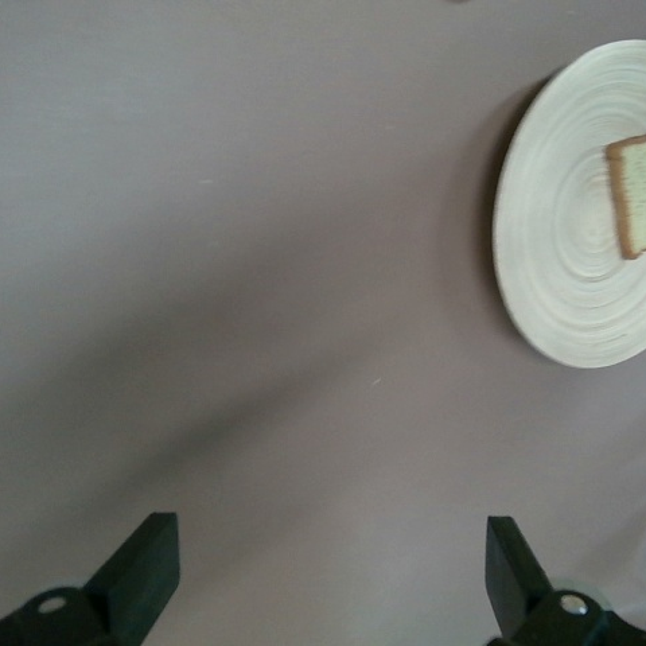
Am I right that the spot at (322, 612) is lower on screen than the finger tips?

Yes.

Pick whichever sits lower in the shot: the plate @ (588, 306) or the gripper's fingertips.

The gripper's fingertips are lower in the shot.

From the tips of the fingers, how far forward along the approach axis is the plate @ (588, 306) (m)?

Something like 0.364m.

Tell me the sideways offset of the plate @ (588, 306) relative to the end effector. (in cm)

My estimate is 23.2cm right.

